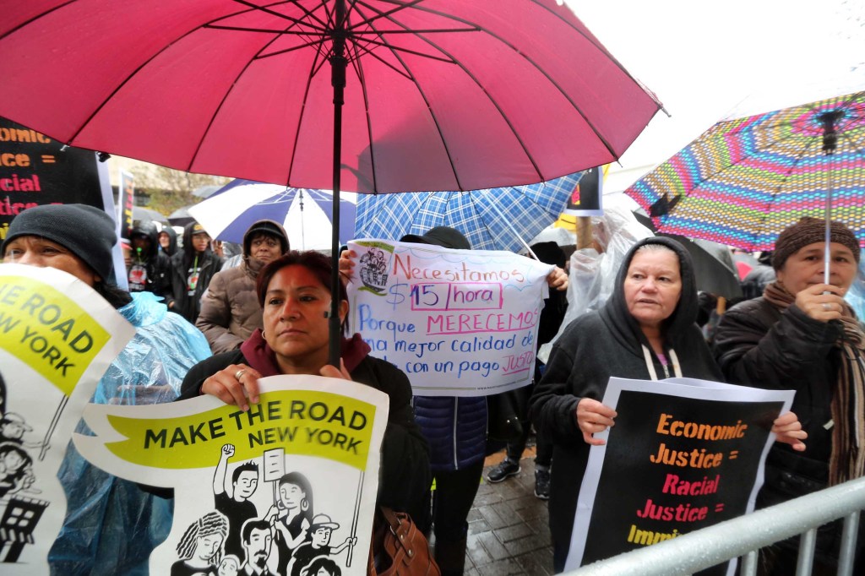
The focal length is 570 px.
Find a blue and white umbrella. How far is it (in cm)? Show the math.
Position in the image: (469, 212)
Endpoints: (356, 220), (564, 207)
Size in pixels = sqrt((564 - 356)^2 + (220 - 207)^2) = 208 px
Physical size ≈ 82.8 cm
Depth = focal length * physical size / size in pixels = 570 * 82.8 / 208 = 226.9 cm
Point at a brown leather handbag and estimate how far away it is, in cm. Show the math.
Position in the image: (399, 546)
Endpoints: (375, 513), (421, 575)
Size in pixels = sqrt((421 - 375)^2 + (575 - 513)^2) = 77 px
Physical size ≈ 15.1 cm
Depth = focal length * physical size / size in pixels = 570 * 15.1 / 77 = 111.8 cm
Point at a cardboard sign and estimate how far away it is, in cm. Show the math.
Position in the image: (672, 464)
Endpoints: (565, 565), (788, 390)
Size in pixels = sqrt((788 - 565)^2 + (565 - 390)^2) = 283 px
Physical size ≈ 65.1 cm
Depth = focal length * physical size / size in pixels = 570 * 65.1 / 283 = 131.1 cm
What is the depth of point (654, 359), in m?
1.435
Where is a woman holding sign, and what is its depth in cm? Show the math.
Position in the image: (620, 351)
Endpoints: (555, 569), (685, 250)
Size in pixels = sqrt((685 - 555)^2 + (569 - 250)^2) = 344 px
Physical size ≈ 87.4 cm
Depth = focal length * physical size / size in pixels = 570 * 87.4 / 344 = 144.8 cm
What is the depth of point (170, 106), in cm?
128.2
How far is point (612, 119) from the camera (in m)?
1.210
